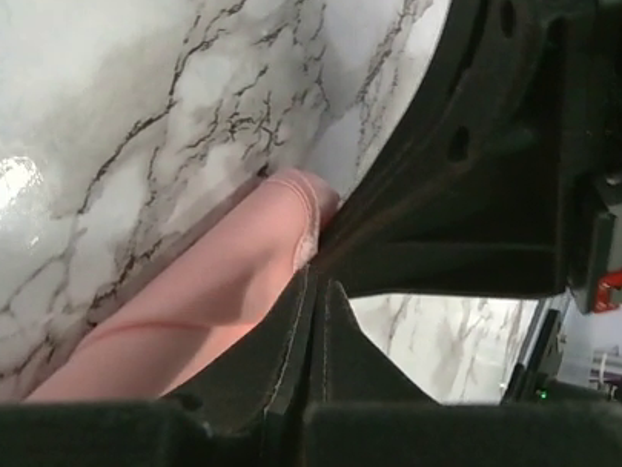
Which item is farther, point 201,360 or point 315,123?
point 315,123

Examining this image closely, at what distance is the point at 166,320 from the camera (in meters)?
0.145

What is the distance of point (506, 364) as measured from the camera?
44.9 centimetres

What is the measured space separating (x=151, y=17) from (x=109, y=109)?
0.98 inches

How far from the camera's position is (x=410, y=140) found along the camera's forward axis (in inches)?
6.37

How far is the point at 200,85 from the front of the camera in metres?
0.158

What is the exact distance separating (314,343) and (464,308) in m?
0.266

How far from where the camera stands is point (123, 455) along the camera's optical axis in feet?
0.110

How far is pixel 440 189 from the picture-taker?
0.152 metres

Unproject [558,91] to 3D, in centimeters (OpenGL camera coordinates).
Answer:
(5.1, 2.9, -12.1)

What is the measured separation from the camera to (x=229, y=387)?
0.273 ft

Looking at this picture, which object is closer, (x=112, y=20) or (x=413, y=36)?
(x=112, y=20)

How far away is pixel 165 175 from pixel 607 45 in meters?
0.104

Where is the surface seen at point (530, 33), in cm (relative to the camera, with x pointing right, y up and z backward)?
(4.1, 3.7, -10.8)

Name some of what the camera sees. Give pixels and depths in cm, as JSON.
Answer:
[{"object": "napkin", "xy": [197, 312], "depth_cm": 15.0}]

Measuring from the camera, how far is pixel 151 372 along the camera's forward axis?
0.139 metres
